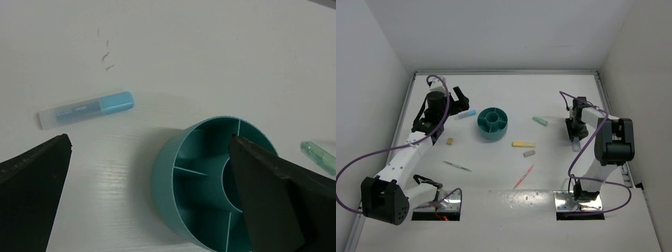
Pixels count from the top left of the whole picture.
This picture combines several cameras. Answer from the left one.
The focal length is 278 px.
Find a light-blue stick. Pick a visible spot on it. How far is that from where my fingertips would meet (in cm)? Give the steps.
Where the fingertips would meet: at (148, 141), depth ≈ 14.9 cm
Light-blue stick: at (85, 109), depth ≈ 34.7 cm
Ahead = object depth - fingertip depth = 34.7 - 14.9 = 19.8 cm
Right of the fingertips ≈ -8.7 cm
Down from the fingertips ≈ -1.6 cm
Straight-line distance = sqrt(ahead^2 + right^2 + down^2) = sqrt(19.8^2 + (-8.7)^2 + (-1.6)^2) = 21.7 cm
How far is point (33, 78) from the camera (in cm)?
34.6
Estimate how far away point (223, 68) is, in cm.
45.7
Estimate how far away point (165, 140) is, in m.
0.387
